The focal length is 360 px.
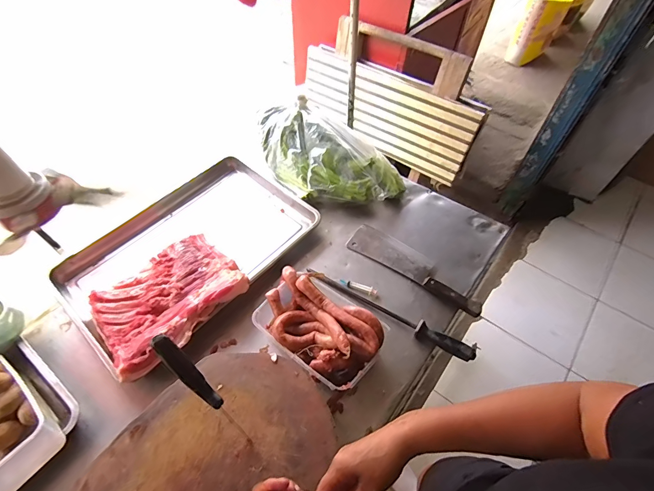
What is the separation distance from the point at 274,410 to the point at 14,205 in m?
0.481

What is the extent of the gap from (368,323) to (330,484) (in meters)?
0.313

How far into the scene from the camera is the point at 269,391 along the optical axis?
63.2cm

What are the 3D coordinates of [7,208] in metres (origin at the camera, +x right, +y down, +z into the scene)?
(-0.403, -0.045, 0.461)

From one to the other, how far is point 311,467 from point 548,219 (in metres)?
1.623

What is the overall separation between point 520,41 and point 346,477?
263.7cm

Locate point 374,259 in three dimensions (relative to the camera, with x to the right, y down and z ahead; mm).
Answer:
(119, 37, 867)

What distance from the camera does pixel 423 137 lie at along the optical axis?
1456mm

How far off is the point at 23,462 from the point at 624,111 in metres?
2.076

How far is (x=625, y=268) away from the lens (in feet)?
5.116

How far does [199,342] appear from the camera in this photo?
0.751 m

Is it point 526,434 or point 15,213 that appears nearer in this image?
point 526,434

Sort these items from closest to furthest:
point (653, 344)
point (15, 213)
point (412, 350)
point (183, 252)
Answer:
point (15, 213) → point (412, 350) → point (183, 252) → point (653, 344)

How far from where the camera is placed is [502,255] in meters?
1.548

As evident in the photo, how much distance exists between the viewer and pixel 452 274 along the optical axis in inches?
33.36

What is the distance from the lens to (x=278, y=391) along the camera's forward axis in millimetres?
632

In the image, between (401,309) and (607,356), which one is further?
(607,356)

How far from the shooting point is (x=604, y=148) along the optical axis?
1.577 metres

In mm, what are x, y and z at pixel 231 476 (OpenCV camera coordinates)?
(-151, 368, 555)

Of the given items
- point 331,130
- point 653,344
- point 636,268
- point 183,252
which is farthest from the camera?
point 636,268

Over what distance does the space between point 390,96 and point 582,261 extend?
1136mm

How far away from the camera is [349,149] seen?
3.082ft

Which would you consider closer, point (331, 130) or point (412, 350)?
point (412, 350)
